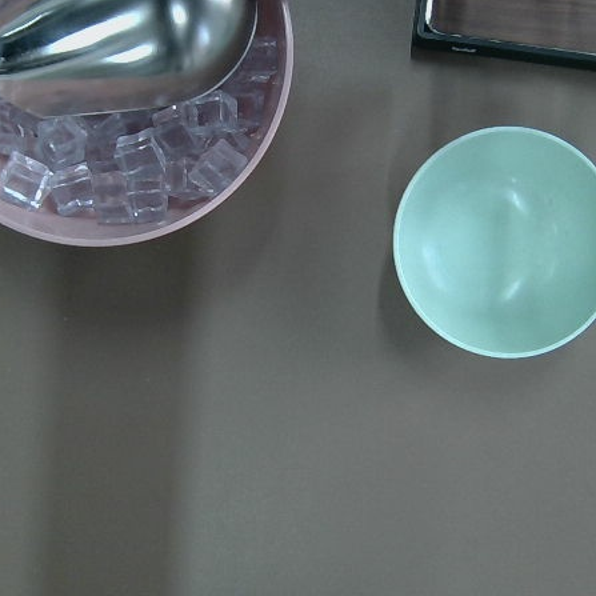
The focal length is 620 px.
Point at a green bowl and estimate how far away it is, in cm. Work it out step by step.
Location: (507, 228)
Endpoints: (508, 127), (508, 358)
Span in the image = 358 - 127 = 231 px
Physical span ≈ 13.7 cm
Depth = focal length × physical span / span in the image = 620 × 13.7 / 231 = 36.8 cm
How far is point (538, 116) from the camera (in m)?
0.419
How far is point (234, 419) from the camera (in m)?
0.409
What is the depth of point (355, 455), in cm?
41.2
